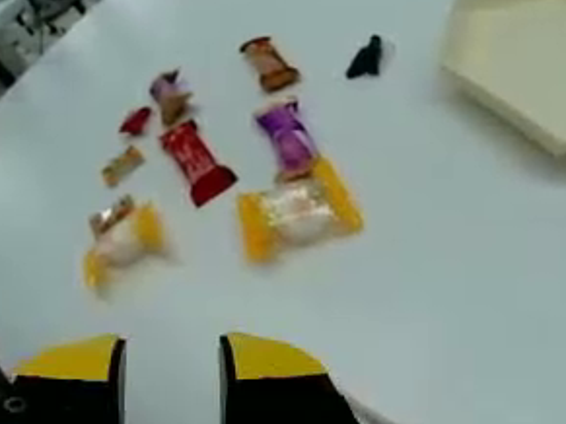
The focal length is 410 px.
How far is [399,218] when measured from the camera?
0.24 meters

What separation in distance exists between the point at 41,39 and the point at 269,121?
12.033ft

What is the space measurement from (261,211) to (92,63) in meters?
0.47

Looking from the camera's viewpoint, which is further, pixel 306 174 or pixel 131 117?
pixel 131 117

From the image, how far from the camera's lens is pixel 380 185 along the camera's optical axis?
0.26 metres

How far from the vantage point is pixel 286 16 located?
1.411ft

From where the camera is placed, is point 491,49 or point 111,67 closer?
point 491,49

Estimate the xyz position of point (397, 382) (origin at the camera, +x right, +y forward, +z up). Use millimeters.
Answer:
(62, 191, -86)

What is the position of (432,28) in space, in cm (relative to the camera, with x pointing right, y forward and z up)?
(14.6, 33.4, 15.7)

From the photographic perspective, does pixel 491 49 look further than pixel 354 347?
Yes

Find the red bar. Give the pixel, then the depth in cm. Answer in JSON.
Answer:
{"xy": [199, 160], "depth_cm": 31.3}

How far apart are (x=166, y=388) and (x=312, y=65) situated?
0.29 m

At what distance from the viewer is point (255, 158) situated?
1.033 feet

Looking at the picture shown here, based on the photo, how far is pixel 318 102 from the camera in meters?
0.33

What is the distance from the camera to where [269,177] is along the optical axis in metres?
0.30

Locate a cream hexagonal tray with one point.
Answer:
[561,59]

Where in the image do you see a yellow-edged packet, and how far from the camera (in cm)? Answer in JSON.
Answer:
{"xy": [298, 214], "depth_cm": 24.9}

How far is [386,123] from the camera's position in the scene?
0.954 feet

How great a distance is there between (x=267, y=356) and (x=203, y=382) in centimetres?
13.7

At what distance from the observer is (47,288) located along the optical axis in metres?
0.30
